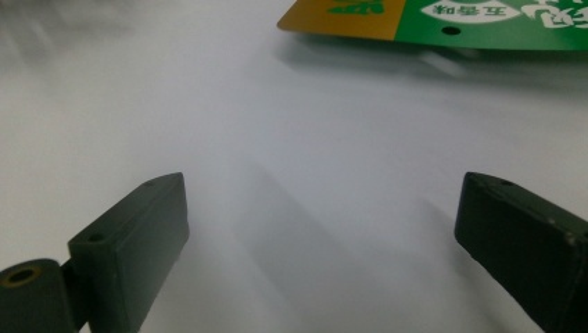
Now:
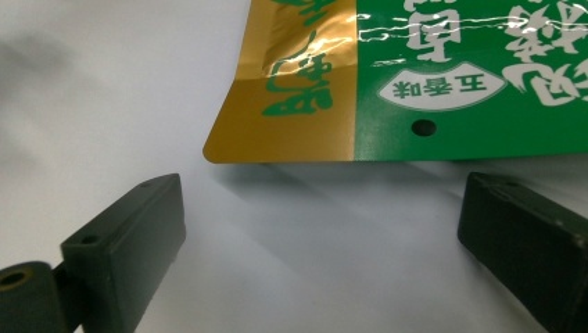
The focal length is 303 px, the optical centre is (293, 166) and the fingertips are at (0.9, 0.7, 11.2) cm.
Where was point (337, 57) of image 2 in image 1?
out of view
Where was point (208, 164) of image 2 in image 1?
[276, 37]
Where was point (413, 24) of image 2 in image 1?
out of view
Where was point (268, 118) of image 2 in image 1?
[330, 13]
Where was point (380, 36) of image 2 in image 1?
out of view
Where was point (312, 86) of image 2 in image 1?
[369, 1]
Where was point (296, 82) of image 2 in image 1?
out of view
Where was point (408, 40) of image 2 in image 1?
out of view
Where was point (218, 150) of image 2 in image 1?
[290, 22]
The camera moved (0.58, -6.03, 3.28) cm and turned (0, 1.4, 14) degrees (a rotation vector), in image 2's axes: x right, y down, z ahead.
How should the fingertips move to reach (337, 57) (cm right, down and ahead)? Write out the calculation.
In image 1: out of view, so can't triangulate
Estimated depth ≈ 13.1 cm
Right of the camera = (x - centre x) · depth / focal length = (337 - 293) · 13.1 / 303 = 1.9 cm
Down from the camera = (y - centre y) · depth / focal length = (57 - 166) · 13.1 / 303 = -4.7 cm
From the fingertips = (right, down, depth) - fingertips = (1.9, -4.7, 13.1) - (0.9, 0.7, 11.2) = (1.0, -5.4, 1.9) cm
Between the fingers? no
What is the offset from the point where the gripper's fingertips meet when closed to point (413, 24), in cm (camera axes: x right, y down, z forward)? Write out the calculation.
In image 1: out of view, so can't triangulate
Estimated depth ≈ 12.2 cm
Right of the camera = (x - centre x) · depth / focal length = (413 - 293) · 12.2 / 303 = 4.8 cm
Down from the camera = (y - centre y) · depth / focal length = (24 - 166) · 12.2 / 303 = -5.7 cm
From the fingertips = (right, down, depth) - fingertips = (4.8, -5.7, 12.2) - (0.9, 0.7, 11.2) = (3.9, -6.4, 1.0) cm
Between the fingers? no
